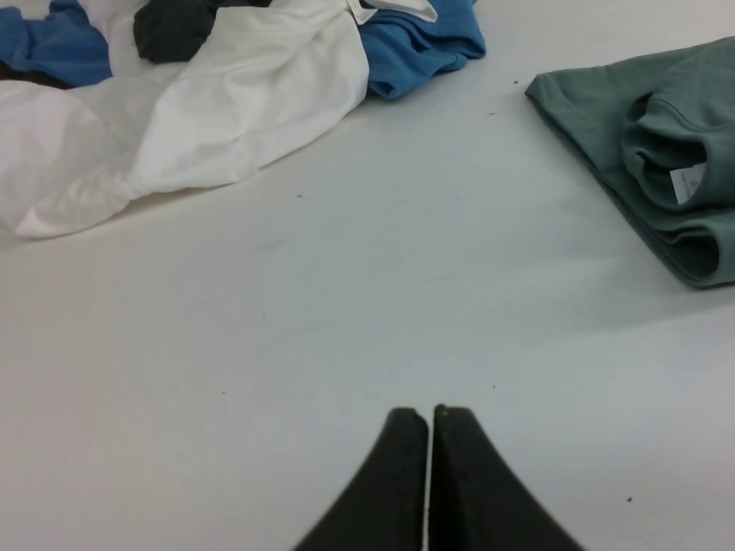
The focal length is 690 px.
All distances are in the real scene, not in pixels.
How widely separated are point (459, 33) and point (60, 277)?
326 millimetres

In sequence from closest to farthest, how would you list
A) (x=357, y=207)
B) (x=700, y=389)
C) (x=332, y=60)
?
(x=700, y=389)
(x=357, y=207)
(x=332, y=60)

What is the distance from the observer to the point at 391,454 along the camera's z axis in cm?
9.6

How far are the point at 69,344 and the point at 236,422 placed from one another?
11.0 cm

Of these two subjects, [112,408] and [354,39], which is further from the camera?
[354,39]

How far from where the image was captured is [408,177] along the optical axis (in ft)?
1.362

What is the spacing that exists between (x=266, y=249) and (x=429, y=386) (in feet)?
0.453

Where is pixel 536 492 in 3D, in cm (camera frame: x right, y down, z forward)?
(6.0, 7.7, 24.2)

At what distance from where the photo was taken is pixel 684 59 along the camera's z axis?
1.467 feet

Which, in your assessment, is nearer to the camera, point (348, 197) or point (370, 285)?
point (370, 285)

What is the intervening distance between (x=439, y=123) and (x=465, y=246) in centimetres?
13.5

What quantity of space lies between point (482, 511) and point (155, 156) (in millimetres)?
379

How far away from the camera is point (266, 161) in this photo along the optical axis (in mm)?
449

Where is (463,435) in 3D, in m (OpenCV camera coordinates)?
(0.014, 0.024, 0.102)

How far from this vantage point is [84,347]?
0.346 m

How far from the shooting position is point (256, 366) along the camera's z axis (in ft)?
1.035

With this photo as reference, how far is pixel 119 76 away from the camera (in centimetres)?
52.6

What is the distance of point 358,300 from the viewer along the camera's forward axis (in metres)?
0.337

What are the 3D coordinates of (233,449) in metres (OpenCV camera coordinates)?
(-0.054, 0.070, 0.282)

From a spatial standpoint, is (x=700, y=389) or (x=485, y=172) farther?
(x=485, y=172)

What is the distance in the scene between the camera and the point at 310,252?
374 mm

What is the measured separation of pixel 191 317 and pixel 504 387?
0.160 meters

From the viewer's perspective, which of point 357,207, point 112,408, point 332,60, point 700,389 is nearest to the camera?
point 700,389
